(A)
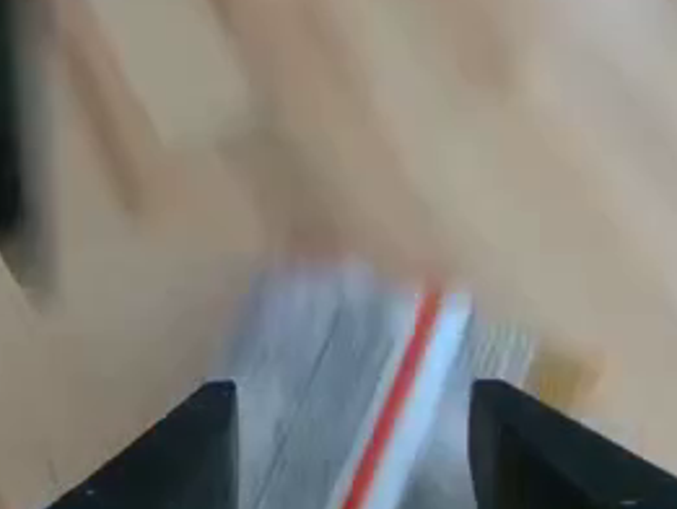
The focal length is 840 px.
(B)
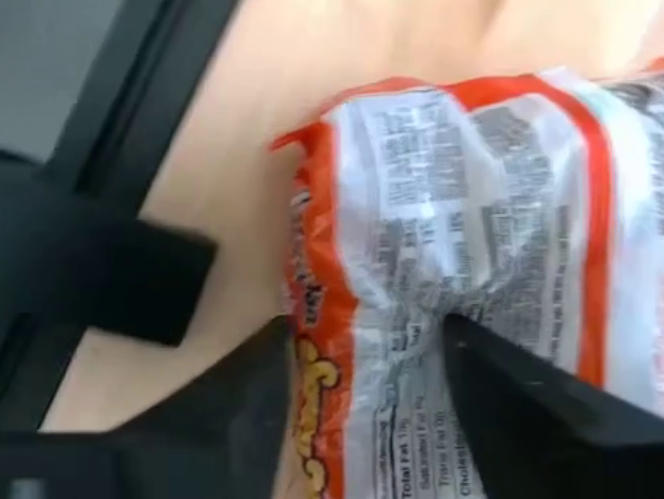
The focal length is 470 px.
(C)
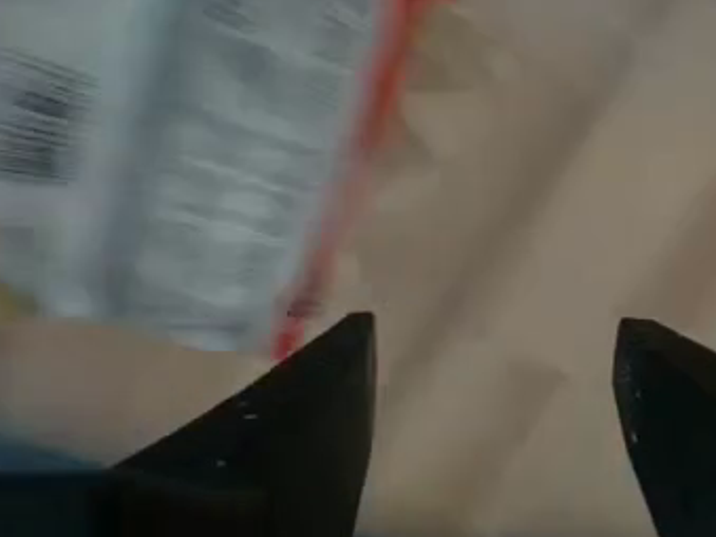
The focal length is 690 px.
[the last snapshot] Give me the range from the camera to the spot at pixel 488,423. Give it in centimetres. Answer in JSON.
{"answer_cm": 26.5}
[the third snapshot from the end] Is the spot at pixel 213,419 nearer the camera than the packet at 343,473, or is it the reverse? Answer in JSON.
{"answer": "spot at pixel 213,419"}
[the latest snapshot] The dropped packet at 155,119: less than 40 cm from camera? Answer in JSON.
{"answer": true}
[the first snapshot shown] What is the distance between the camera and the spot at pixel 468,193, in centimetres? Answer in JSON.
{"answer_cm": 30.8}
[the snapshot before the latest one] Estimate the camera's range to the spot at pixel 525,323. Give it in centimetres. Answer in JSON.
{"answer_cm": 9.1}
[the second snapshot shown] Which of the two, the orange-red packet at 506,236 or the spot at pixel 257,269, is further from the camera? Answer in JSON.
{"answer": "spot at pixel 257,269"}
